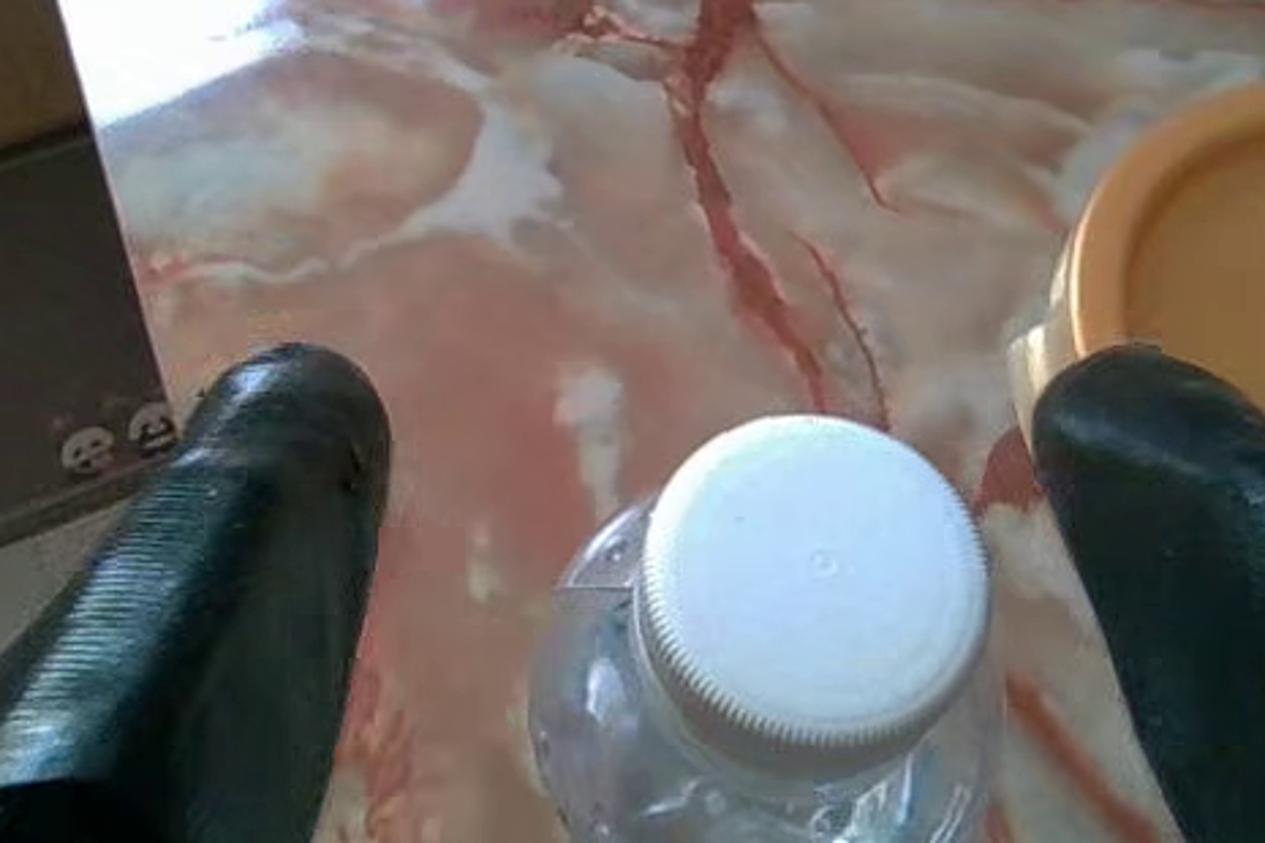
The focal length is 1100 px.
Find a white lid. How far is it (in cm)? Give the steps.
Position in the image: (812, 586)
Edge pixels: (813, 417), (813, 776)
Apparent span = 776 - 417 = 359 px
True span ~ 2.8 cm
Distance = focal length * true span / apparent span = 1100 * 2.8 / 359 = 8.6 cm
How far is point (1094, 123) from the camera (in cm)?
29.0
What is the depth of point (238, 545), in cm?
7.0
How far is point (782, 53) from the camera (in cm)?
29.9
